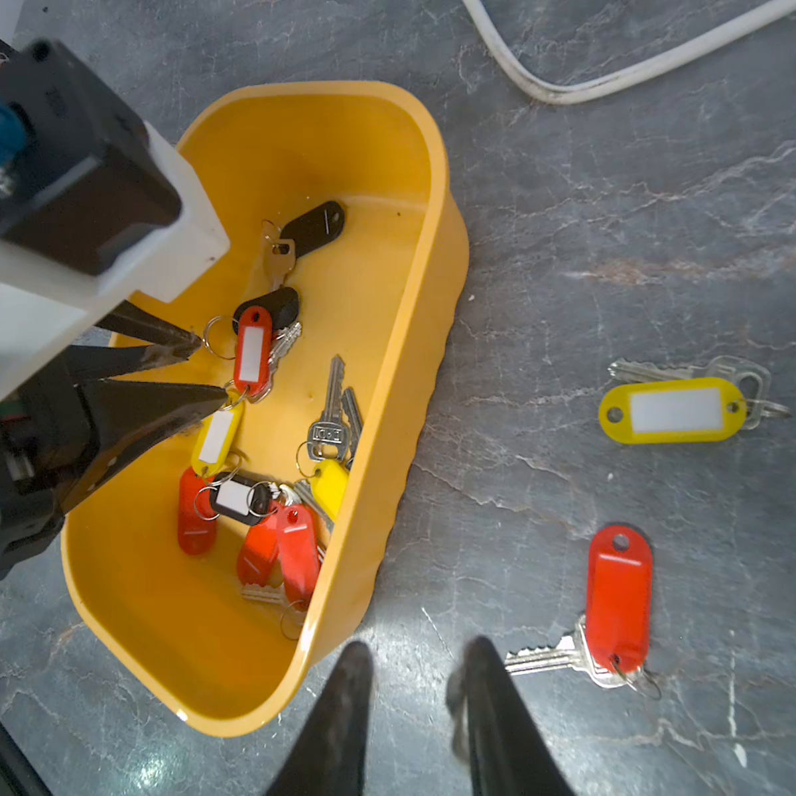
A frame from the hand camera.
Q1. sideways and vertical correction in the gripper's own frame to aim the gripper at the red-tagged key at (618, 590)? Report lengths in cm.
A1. Go 7cm right and 5cm down.

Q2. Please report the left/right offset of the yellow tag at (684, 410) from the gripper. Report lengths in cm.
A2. Should be 10cm right.

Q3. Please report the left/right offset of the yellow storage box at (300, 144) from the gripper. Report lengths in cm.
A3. Should be 6cm left.

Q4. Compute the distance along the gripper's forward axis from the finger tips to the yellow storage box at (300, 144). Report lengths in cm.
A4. Close to 19cm.

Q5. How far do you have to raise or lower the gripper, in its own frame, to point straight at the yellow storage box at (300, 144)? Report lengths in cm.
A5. It's 9cm up.

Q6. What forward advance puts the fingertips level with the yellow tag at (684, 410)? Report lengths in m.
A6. Close to 0.09m.

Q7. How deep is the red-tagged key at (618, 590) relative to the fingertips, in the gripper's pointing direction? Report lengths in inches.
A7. That'd be 2in.

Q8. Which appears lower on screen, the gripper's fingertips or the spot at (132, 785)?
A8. The spot at (132, 785) is lower in the image.

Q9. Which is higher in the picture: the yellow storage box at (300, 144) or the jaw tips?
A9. In the picture, the yellow storage box at (300, 144) appears higher than the jaw tips.

